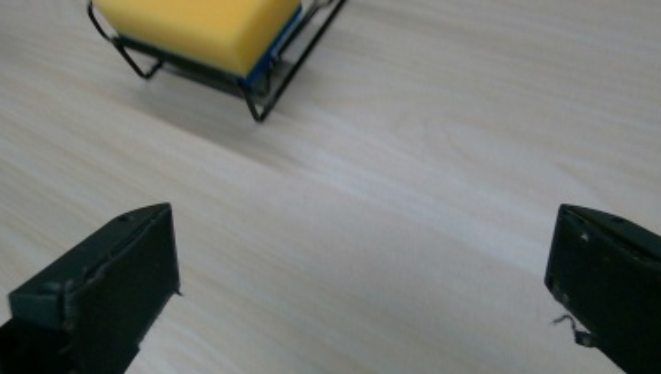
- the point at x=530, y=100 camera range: 24.7 cm
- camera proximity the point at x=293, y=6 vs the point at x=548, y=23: The point at x=293, y=6
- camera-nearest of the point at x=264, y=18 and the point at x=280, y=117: The point at x=264, y=18
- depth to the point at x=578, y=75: 25.2 cm
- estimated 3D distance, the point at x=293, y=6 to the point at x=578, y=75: 18.9 cm
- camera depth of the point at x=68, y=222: 24.2 cm
